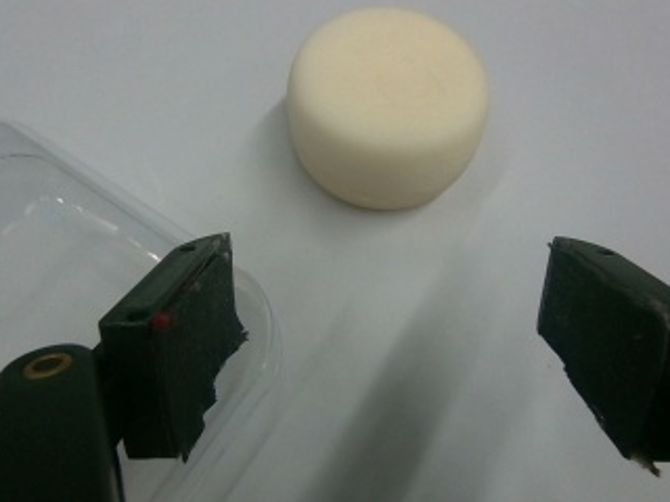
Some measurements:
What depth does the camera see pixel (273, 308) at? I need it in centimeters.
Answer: 14.5
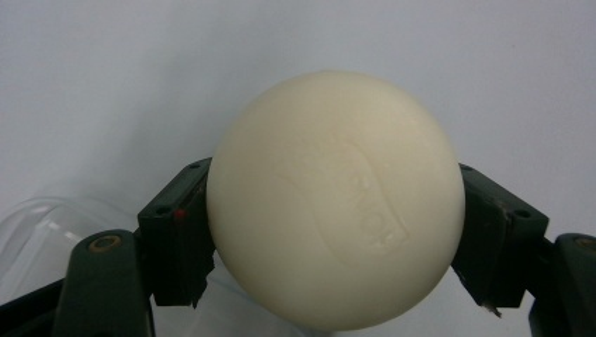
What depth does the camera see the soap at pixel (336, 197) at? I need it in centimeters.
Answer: 6.8
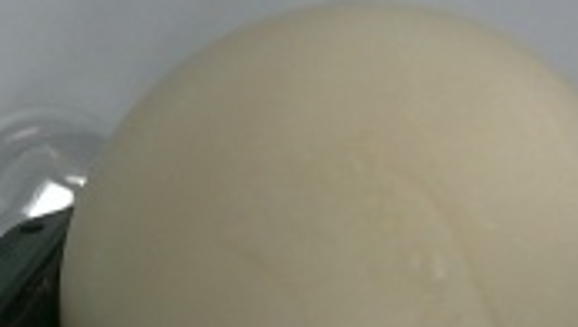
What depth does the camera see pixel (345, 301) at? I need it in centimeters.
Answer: 6.8
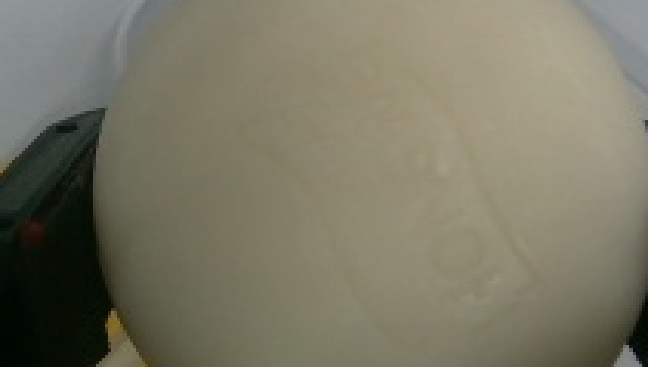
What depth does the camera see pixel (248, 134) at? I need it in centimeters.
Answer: 7.2
